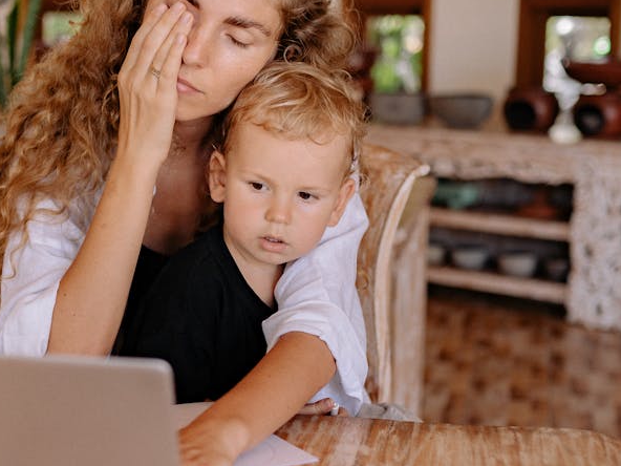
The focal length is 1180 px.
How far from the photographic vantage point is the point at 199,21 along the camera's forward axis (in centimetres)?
137

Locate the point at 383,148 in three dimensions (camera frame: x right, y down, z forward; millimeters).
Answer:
(105, -122, 1738)

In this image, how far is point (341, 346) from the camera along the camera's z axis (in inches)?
49.7

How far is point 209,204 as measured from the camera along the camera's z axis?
5.18 ft

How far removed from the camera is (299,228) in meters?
1.33

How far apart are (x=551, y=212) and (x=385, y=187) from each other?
9.19ft

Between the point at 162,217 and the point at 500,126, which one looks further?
the point at 500,126

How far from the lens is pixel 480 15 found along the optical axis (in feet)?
15.7

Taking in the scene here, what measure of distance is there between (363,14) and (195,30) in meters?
3.88

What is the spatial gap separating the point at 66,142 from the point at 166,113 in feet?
0.73

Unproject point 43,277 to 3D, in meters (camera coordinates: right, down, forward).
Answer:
(-0.31, 0.05, 1.36)

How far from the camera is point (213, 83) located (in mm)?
1378

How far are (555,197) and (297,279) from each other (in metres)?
3.21

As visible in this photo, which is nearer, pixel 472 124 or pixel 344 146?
pixel 344 146

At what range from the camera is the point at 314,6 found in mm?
1495

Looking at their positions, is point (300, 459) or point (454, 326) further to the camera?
point (454, 326)

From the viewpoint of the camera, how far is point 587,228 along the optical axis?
4.15 m

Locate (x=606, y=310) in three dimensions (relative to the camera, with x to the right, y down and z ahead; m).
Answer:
(1.02, 0.27, 4.16)

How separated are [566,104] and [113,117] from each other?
3551 millimetres

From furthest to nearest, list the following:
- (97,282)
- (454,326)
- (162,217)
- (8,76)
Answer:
(454,326)
(8,76)
(162,217)
(97,282)

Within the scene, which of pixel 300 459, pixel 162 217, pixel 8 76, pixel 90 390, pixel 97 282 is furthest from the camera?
pixel 8 76

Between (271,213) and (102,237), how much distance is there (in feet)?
0.63

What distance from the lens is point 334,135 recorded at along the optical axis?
1347mm
